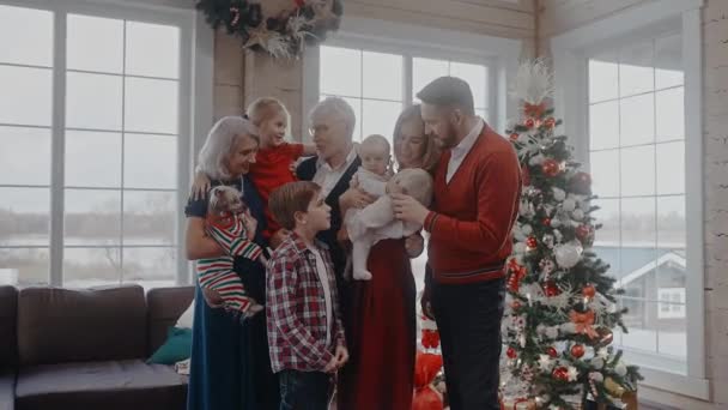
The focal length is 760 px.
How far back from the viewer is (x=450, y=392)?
240 cm

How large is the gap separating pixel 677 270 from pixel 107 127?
12.3ft

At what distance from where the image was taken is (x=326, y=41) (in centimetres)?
524

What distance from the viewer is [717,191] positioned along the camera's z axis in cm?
453

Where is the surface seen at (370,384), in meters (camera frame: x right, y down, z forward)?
(0.02, 0.56, 2.36)

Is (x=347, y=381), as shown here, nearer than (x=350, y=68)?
Yes

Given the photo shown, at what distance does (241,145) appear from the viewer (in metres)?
2.35

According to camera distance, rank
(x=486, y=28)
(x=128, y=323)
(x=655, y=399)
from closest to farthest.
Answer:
(x=128, y=323), (x=655, y=399), (x=486, y=28)

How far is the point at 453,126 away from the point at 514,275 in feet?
7.56

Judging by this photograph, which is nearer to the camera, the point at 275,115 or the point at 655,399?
the point at 275,115

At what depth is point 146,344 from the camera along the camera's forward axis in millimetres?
4254

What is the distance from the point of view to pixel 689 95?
4.72 metres

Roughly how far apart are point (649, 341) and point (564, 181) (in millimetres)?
1509

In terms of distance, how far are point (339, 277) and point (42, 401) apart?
1.72 m

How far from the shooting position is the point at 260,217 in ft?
8.09

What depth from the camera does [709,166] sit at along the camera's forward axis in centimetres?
459

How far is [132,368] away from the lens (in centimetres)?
387

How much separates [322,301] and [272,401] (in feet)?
1.34

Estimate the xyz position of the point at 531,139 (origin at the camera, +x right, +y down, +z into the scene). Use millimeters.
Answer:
(983, -384, 4445)

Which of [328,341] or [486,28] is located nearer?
[328,341]

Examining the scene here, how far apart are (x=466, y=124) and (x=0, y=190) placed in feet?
10.5

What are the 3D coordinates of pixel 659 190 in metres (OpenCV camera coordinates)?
(2.00, -0.10, 5.11)

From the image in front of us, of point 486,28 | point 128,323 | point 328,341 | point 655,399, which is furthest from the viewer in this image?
point 486,28
